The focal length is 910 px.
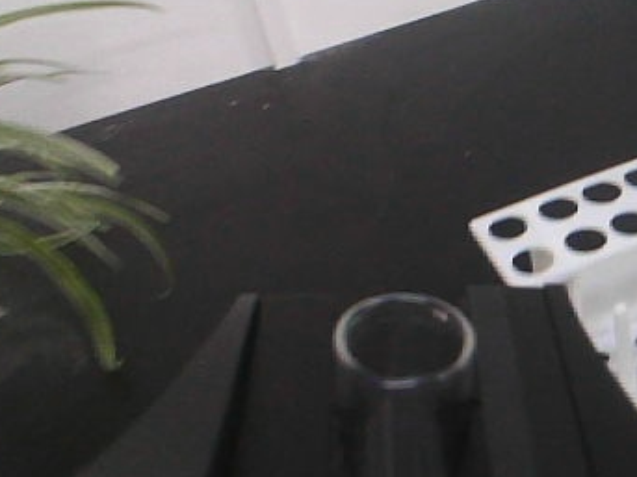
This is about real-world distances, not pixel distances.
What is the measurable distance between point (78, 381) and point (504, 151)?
1.191 ft

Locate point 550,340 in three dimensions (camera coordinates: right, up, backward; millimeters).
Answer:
(28, -12, -111)

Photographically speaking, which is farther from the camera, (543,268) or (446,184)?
(446,184)

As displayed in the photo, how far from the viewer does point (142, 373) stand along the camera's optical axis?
647 millimetres

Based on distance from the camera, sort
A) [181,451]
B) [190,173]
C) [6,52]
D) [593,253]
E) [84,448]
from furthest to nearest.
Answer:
[6,52]
[190,173]
[84,448]
[593,253]
[181,451]

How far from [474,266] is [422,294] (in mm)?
48

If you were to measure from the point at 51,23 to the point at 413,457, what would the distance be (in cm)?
86.3

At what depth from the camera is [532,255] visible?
50.7 cm

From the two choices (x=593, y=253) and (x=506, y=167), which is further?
(x=506, y=167)

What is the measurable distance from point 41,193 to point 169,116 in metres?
0.445

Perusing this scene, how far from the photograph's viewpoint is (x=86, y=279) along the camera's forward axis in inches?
29.45

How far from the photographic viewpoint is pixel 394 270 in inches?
26.00

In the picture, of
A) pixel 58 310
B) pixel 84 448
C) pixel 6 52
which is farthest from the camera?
pixel 6 52

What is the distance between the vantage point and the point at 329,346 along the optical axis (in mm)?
112

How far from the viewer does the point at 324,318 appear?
11.8cm

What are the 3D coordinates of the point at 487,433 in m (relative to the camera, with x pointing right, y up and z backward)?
(0.017, -0.020, -0.095)

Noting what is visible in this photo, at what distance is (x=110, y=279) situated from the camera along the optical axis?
0.740 metres

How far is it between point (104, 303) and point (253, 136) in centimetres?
22.2

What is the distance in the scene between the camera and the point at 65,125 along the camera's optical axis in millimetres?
952

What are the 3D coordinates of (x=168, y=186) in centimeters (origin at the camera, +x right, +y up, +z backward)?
(-13.1, 4.6, -82.5)

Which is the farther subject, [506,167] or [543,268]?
[506,167]

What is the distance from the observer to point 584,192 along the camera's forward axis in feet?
1.732

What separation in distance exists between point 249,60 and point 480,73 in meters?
0.252
